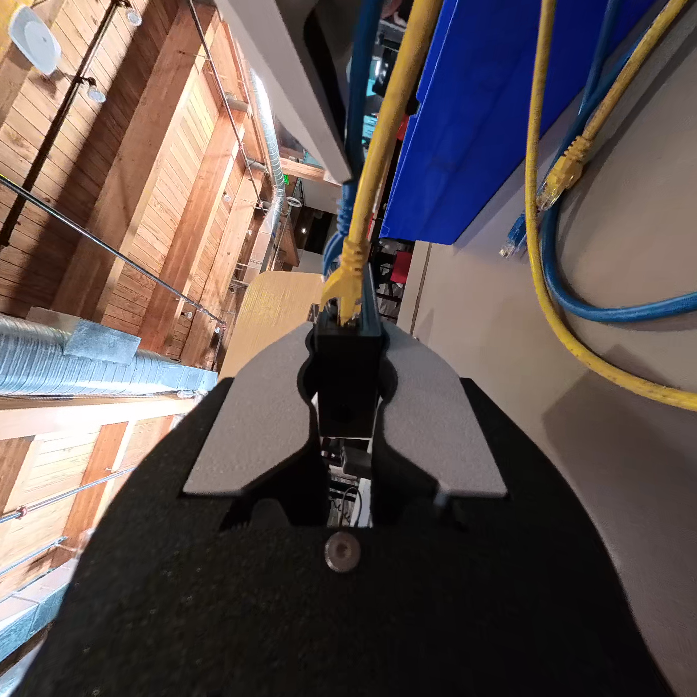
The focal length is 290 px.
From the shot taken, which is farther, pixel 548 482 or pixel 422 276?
pixel 422 276

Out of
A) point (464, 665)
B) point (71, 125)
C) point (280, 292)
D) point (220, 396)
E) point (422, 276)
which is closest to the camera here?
point (464, 665)

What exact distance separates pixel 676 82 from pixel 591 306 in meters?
0.105

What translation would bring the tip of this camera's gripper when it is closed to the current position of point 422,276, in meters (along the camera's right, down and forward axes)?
(0.141, -0.126, 0.408)

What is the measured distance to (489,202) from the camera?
31.7 centimetres

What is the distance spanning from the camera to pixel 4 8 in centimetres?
165.8

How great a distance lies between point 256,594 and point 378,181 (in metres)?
0.094

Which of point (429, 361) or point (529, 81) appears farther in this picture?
point (529, 81)

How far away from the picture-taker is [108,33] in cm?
260.6

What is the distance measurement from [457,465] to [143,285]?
185.38 inches

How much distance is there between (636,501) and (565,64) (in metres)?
0.256

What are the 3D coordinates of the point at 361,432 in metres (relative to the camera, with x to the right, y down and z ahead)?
(0.006, 0.036, 0.124)

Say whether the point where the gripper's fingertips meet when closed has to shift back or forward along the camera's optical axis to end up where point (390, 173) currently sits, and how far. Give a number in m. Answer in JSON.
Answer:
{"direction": "forward", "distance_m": 2.645}

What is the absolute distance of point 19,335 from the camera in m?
1.720

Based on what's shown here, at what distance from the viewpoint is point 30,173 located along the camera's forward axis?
2.269m

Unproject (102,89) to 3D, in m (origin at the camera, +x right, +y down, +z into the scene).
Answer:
(-2.254, -2.377, 2.680)

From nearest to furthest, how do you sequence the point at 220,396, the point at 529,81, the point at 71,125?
1. the point at 220,396
2. the point at 529,81
3. the point at 71,125

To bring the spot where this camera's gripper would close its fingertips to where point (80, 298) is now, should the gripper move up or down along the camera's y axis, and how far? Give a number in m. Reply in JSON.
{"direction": "up", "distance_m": 0.453}

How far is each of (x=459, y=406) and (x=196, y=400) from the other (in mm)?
5264

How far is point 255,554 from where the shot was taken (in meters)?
0.049

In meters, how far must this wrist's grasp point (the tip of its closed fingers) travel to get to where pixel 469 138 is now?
0.224

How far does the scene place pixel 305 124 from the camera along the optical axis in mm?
86

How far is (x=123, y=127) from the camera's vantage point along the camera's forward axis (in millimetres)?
2979

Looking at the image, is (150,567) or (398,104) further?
(398,104)

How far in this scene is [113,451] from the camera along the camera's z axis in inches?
145.44

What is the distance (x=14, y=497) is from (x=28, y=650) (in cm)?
192.5

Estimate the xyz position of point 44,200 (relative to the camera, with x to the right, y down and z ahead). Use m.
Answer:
(-2.538, -1.233, 2.444)
